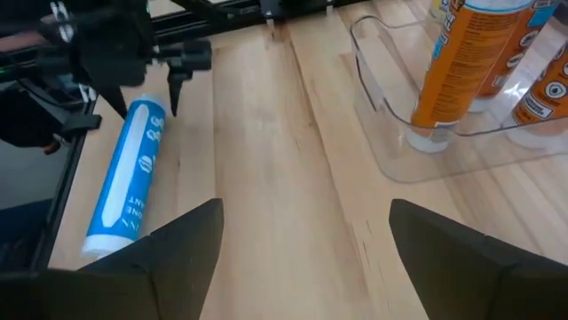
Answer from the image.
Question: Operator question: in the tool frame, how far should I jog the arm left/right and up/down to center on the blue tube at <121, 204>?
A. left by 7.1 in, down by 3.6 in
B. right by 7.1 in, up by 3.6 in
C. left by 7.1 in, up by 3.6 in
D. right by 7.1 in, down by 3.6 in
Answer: A

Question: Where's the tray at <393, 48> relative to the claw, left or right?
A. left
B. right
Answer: B

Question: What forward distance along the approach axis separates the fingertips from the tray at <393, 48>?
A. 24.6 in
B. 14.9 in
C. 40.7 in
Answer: B

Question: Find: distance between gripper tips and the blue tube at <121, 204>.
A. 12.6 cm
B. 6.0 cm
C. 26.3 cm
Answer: C

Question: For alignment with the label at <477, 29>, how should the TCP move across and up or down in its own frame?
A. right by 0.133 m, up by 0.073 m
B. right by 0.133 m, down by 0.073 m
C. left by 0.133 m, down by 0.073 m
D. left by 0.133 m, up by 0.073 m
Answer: A

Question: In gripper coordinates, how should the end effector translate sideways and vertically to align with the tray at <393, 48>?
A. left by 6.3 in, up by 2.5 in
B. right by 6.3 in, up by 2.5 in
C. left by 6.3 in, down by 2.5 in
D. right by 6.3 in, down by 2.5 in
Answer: B

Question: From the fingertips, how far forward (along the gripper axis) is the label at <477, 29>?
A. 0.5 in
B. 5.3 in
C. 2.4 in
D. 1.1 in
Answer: B

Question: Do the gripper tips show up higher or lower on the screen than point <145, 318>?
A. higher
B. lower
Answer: A

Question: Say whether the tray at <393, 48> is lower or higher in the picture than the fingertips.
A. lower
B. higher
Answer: B

